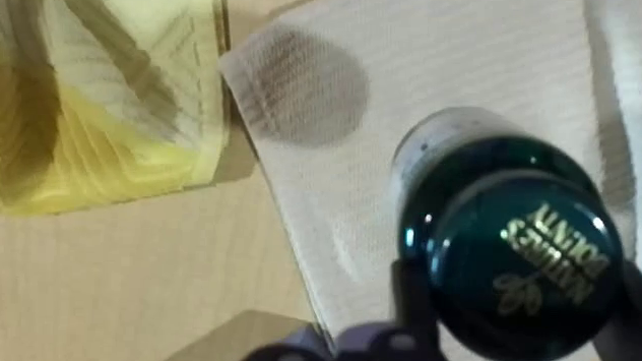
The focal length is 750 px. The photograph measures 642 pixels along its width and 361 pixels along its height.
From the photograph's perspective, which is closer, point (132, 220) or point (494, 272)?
point (494, 272)

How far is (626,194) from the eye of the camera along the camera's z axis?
35.8 centimetres

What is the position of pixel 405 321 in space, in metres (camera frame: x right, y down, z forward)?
(0.016, 0.026, 0.135)

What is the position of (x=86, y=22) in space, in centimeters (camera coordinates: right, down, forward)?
(-11.2, -7.5, 37.7)

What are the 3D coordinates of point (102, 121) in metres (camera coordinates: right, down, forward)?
(-0.101, -0.027, 0.359)

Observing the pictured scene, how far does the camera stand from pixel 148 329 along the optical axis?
414 millimetres

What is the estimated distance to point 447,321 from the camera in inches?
5.85

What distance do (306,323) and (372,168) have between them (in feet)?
0.306

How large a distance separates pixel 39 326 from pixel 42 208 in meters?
0.072

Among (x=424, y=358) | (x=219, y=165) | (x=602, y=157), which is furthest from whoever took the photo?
(x=219, y=165)

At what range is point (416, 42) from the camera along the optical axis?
360 mm

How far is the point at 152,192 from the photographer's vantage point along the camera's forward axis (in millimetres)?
385

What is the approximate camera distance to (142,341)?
0.416 m

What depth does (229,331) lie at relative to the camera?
40.7cm

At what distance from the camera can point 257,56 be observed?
0.361 meters

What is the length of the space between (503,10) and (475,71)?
3.1cm

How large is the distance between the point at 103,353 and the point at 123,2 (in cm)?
18.9

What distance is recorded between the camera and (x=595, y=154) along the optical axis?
1.169 ft

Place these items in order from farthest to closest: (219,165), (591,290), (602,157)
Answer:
(219,165) > (602,157) > (591,290)

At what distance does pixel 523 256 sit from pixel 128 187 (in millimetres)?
269

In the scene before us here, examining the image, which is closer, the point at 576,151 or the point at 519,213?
the point at 519,213

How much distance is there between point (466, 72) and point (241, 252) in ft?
0.491

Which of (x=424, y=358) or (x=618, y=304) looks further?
(x=618, y=304)
